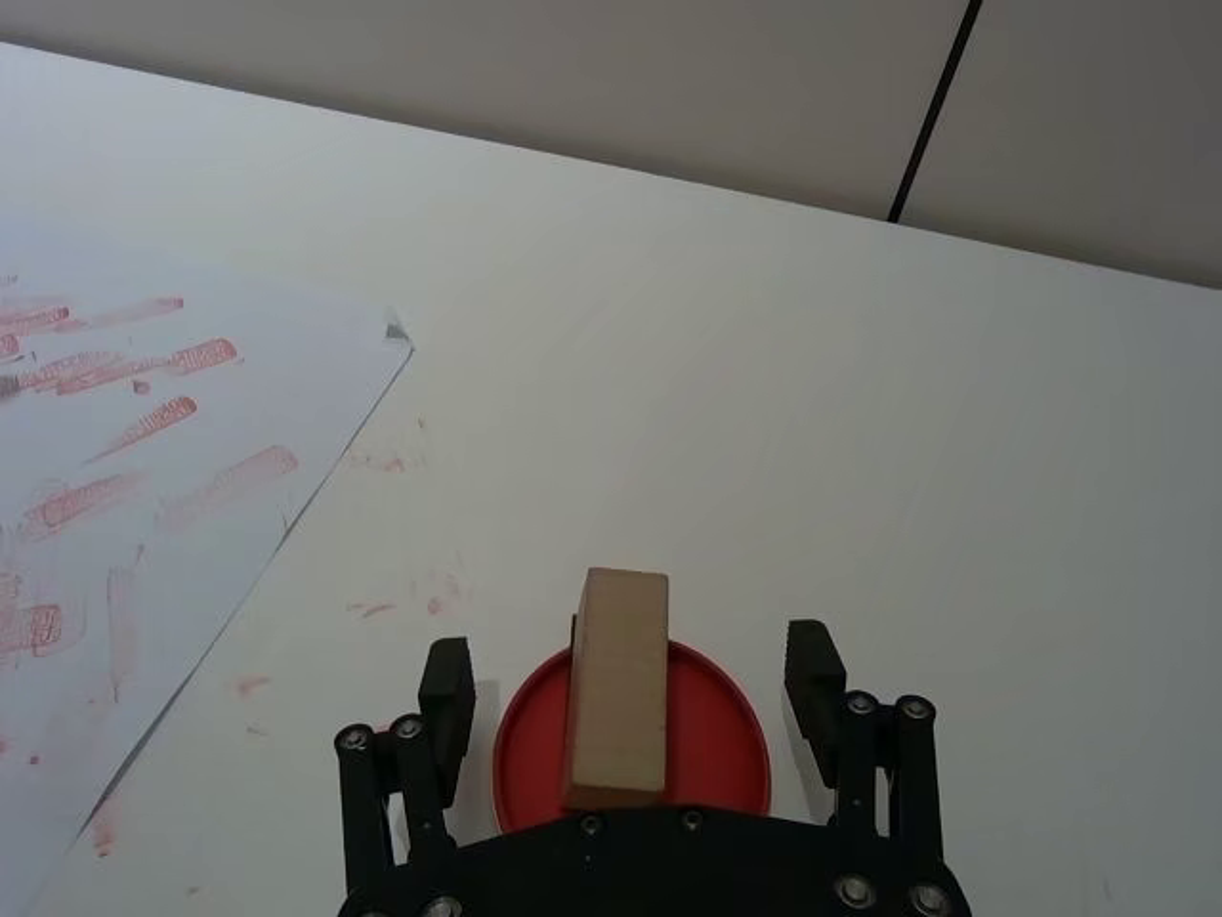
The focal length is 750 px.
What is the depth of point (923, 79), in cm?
30.8
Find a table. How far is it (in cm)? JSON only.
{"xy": [382, 575], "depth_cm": 22.5}
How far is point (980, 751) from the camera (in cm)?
20.9
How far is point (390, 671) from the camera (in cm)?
20.9
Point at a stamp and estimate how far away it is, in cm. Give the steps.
Pixel: (623, 677)
Endpoints: (569, 688), (666, 690)
Apparent size = sqrt((666 - 569)^2 + (690 - 688)^2) = 97 px
Physical size: about 2.2 cm
Distance = focal length * physical size / apparent size = 750 * 2.2 / 97 = 17.0 cm
